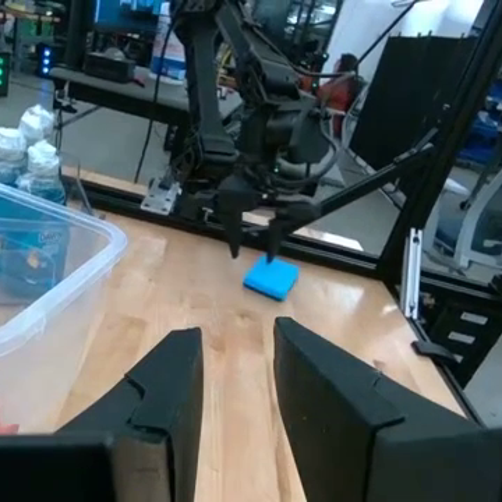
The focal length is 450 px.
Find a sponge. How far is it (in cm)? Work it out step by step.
Location: (271, 279)
Edges: (251, 267), (292, 285)
Span in the image = √((292 − 251)² + (285 − 267)²) = 45 px
True span ≈ 6.5 cm
Distance = focal length × true span / span in the image = 450 × 6.5 / 45 = 65.0 cm
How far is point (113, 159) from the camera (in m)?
3.492
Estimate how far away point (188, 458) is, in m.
0.079
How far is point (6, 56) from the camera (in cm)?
466.1
